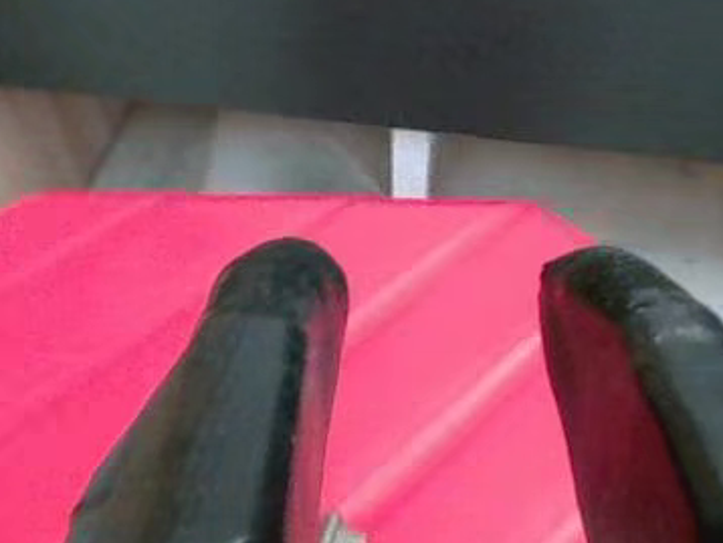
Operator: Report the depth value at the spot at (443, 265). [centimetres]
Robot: 29.6 centimetres
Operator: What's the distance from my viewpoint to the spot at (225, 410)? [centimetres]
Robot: 6.2 centimetres
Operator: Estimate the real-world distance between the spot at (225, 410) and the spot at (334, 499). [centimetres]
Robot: 18.4 centimetres
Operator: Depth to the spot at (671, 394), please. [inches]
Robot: 2.4 inches
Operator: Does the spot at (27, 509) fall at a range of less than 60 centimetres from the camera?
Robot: yep
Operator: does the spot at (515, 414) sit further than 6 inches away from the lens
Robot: yep
